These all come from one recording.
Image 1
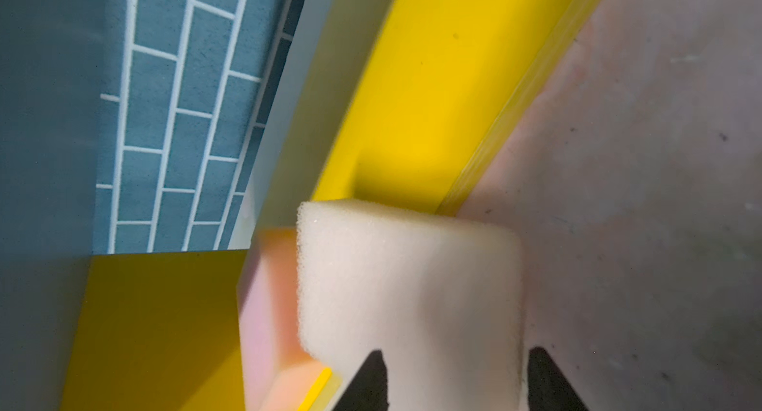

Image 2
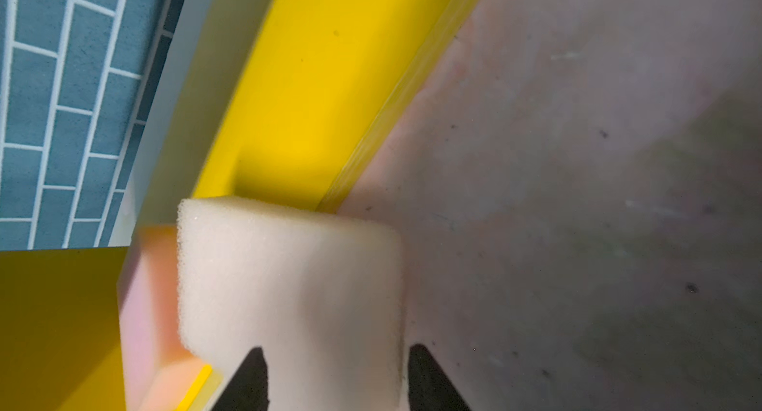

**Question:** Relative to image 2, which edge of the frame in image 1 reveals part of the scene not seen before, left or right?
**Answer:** Left.

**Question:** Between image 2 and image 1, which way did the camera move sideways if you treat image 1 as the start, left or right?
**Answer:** Right.

